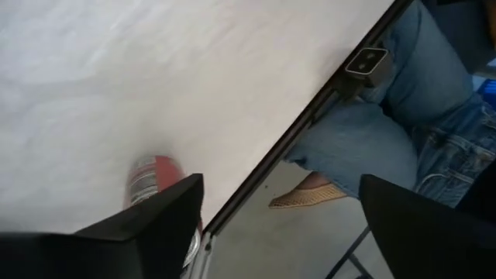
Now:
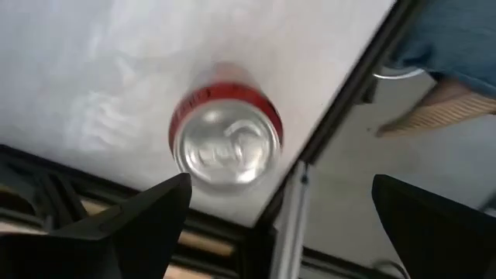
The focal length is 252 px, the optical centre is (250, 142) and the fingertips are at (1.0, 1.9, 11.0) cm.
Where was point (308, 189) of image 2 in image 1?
[210, 256]
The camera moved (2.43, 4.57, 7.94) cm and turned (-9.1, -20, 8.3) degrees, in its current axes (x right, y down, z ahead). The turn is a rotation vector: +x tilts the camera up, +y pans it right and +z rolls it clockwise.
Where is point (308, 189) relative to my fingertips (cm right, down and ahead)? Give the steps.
Match in image 1: (210, 256)
Lens distortion: small
Corrected for the turn = (210, 256) rotated by (9.1, 20, -8.3) degrees = (312, 210)
Disparity in y = 210 − 189 = 21 px
Pixels from centre = 210 − 142 = 68 px
Depth = (focal length × move down − pixels from centre × move ahead) / disparity = (252 × 4.57 − 68 × 7.94) / 21 = (1151.64 − 539.92) / 21 = 611.72 / 21 = 29.1 cm
Right of the camera = (x − centre x) × depth / focal length = (308 − 250) × 29.1 / 252 = 6.7 cm
Down from the camera = (y − centre y) × depth / focal length = (189 − 142) × 29.1 / 252 = 5.4 cm
From the fingertips = (right, down, depth) − fingertips = (6.7, 5.4, 29.1) − (1.0, 1.9, 11.0) = (5.7, 3.5, 18.1) cm
Between the fingers? no
